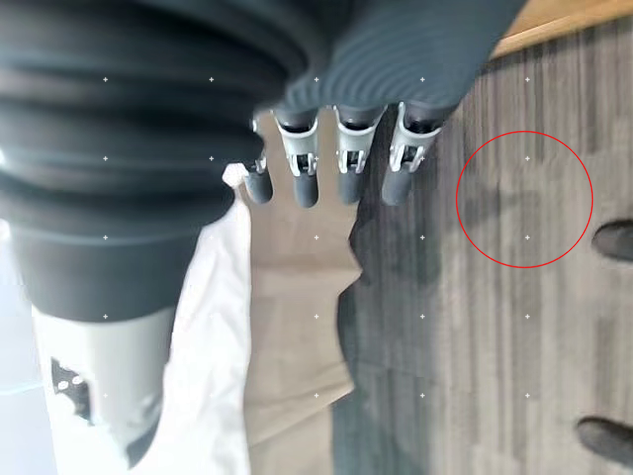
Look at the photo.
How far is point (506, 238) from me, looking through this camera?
578 mm
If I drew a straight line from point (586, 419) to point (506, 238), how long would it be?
331 mm
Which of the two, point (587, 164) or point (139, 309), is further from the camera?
point (587, 164)
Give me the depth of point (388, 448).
803 mm
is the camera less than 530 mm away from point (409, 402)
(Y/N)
N
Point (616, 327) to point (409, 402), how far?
427 mm
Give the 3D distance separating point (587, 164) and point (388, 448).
748 mm
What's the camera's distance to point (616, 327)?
485 mm
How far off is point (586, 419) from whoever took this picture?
521 mm
